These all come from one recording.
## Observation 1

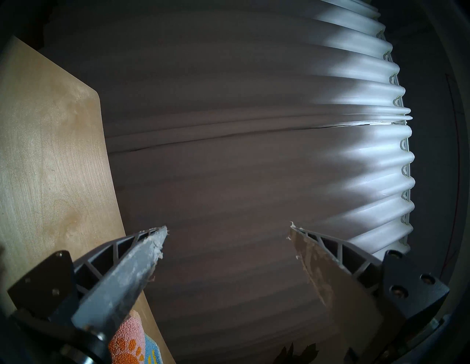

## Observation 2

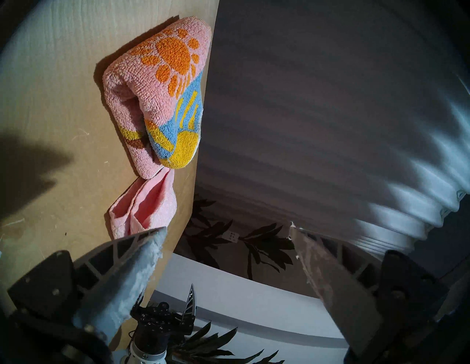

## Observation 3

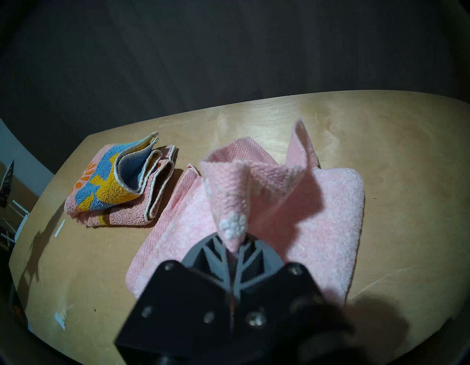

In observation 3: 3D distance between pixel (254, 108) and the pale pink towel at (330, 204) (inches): 10
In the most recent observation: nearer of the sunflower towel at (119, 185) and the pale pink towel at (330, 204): pale pink towel
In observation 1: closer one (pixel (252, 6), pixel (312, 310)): pixel (252, 6)
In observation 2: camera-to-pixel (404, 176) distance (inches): 40
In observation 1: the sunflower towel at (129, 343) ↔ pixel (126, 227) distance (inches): 32
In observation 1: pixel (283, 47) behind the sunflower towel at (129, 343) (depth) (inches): 30
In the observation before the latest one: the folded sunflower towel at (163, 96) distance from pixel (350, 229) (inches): 69
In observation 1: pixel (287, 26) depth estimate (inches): 38
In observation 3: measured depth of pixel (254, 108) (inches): 14
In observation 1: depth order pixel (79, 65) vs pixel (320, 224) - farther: pixel (320, 224)
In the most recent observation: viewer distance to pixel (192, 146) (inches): 13
